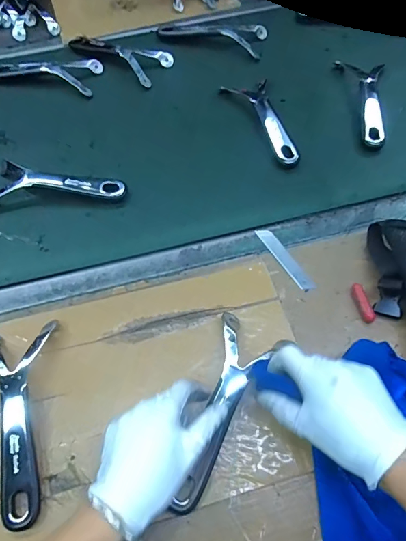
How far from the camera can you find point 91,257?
1.628 feet

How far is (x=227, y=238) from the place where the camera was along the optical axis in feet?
1.674

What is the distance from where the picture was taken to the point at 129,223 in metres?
0.519

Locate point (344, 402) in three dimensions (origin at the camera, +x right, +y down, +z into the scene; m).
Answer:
(0.116, 0.108, 0.313)

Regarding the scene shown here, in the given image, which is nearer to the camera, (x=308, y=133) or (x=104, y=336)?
(x=104, y=336)

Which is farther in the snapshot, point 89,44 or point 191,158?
point 89,44

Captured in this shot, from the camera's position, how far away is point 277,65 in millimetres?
680

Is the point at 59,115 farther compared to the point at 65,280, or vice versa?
the point at 59,115

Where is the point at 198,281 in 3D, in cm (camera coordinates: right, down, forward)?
(-0.6, 1.4, 48.1)

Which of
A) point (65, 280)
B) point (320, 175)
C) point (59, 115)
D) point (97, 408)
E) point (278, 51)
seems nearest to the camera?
point (97, 408)

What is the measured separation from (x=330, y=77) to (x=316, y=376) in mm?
554

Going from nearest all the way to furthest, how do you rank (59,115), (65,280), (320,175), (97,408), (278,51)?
(97,408), (65,280), (320,175), (59,115), (278,51)

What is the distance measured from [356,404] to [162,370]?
0.210 metres

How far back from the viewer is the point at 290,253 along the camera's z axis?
0.496m

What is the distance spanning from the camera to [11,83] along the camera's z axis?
667 mm

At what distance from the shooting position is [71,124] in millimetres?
615

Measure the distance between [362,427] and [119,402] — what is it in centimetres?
24.6

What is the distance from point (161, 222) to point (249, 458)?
0.308 m

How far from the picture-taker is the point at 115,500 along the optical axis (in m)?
0.308

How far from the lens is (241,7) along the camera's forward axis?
2.535ft

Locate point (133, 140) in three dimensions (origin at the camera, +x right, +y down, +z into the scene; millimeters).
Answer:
(-109, -204, 599)

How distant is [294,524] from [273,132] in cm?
50.3

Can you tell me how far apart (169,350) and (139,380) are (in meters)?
0.046
